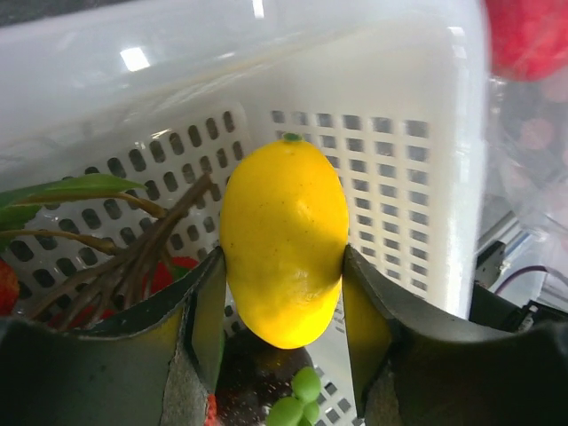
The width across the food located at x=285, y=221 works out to 5 centimetres.
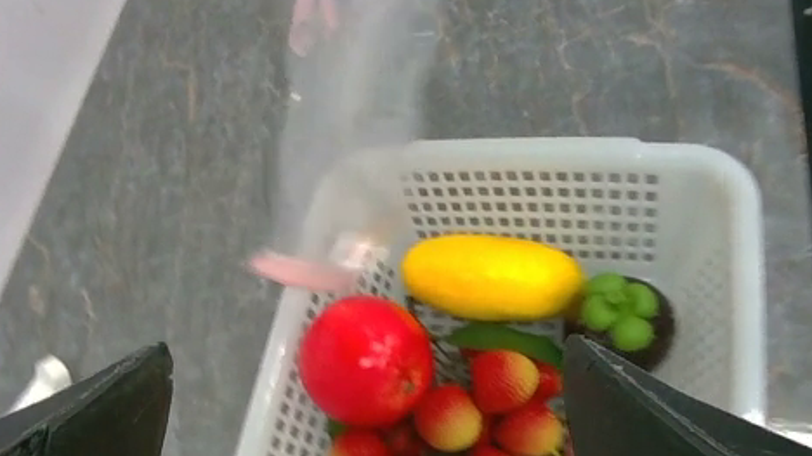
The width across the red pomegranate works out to 8 centimetres.
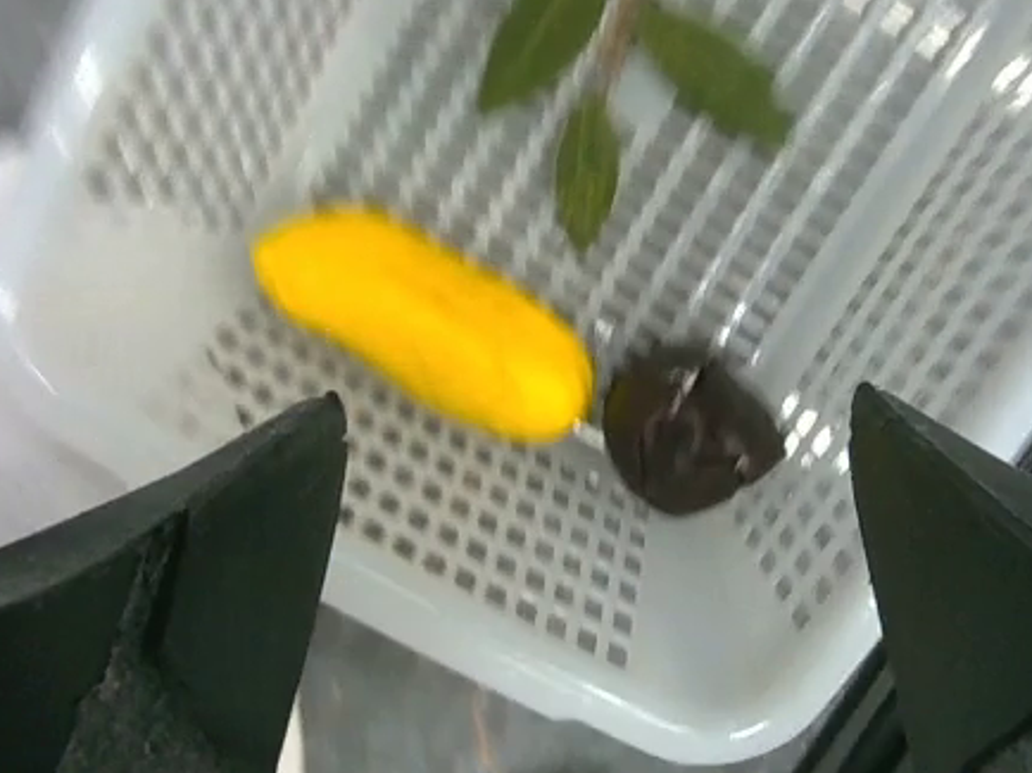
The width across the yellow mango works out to 5 centimetres.
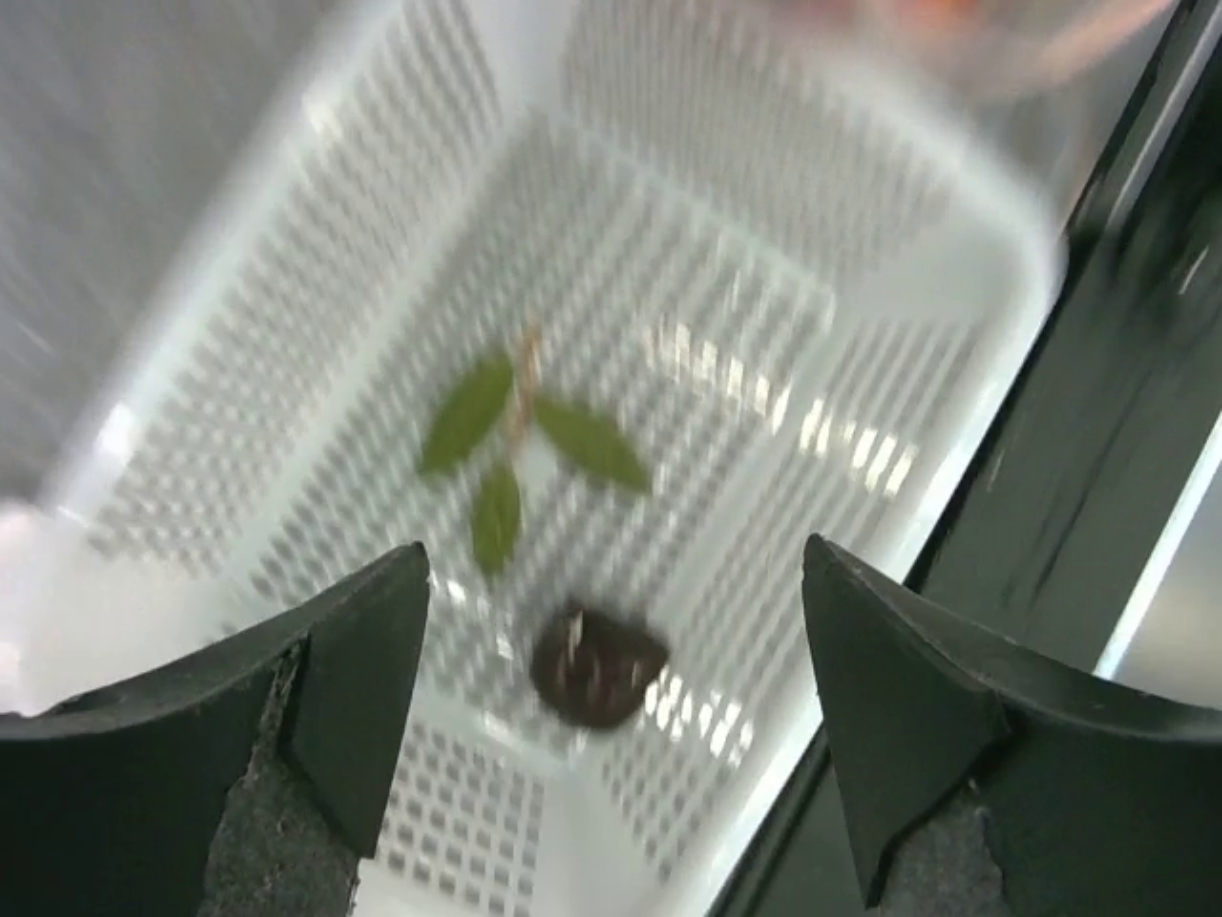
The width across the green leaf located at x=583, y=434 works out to 3 centimetres.
